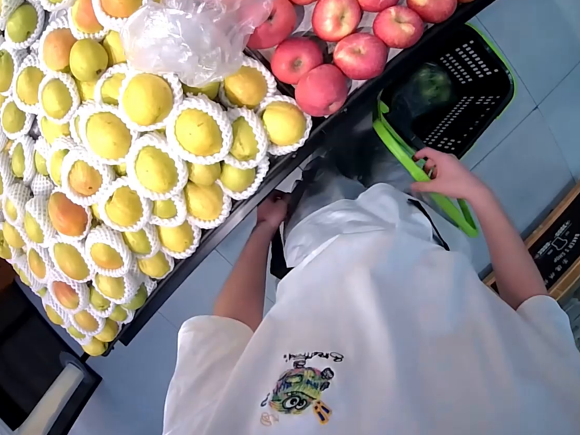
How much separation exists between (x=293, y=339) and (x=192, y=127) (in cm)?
29.0

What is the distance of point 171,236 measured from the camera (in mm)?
535

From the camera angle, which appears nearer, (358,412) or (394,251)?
(358,412)

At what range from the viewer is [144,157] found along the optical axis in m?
0.41

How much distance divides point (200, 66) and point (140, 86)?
0.08 meters

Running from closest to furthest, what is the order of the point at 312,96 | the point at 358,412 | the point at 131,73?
the point at 358,412, the point at 131,73, the point at 312,96

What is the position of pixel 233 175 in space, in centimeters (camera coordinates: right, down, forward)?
(-9.1, -6.6, 50.1)

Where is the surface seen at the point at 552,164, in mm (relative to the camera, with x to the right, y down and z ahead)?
(1433, -302, 1304)

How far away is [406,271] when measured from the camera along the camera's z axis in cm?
35.6

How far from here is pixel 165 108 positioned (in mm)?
379

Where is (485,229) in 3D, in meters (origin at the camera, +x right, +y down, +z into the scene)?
(0.319, 0.020, 0.453)

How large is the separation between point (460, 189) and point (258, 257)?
385mm

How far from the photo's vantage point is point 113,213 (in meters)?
0.44

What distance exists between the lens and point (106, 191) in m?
0.44

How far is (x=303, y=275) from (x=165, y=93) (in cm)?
29.0

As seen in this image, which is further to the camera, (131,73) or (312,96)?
(312,96)

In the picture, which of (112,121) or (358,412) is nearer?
(358,412)

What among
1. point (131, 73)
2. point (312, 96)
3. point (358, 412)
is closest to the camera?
point (358, 412)

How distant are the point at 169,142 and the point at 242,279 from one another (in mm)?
247

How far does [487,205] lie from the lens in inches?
17.99

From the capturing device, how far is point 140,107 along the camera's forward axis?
1.170 ft

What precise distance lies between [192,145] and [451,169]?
1.420 ft

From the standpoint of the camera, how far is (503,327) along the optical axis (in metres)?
0.27
